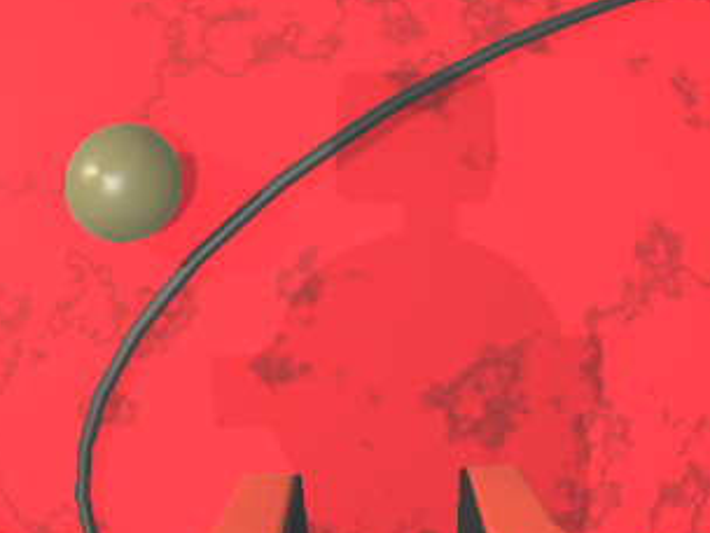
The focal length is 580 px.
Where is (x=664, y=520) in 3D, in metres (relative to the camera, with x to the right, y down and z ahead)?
(0.133, 0.104, 0.204)

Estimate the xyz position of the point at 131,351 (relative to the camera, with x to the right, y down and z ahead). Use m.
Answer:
(-0.080, 0.029, 0.194)

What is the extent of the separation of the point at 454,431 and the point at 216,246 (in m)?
0.108

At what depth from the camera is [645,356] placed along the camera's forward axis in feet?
0.674

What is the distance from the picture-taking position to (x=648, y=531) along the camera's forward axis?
203 millimetres

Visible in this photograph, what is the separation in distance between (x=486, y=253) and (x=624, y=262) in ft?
0.185

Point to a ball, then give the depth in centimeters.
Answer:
(122,183), 16.2 centimeters

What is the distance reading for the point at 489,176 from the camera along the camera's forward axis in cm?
20.5

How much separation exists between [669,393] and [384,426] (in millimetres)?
118

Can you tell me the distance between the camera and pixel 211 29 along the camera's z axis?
0.203 m

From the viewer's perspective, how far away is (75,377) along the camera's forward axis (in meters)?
0.197

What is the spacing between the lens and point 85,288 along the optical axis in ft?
0.651

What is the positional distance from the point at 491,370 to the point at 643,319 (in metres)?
0.066

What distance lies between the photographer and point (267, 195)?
19.6 centimetres

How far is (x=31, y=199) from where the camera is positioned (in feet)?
0.652
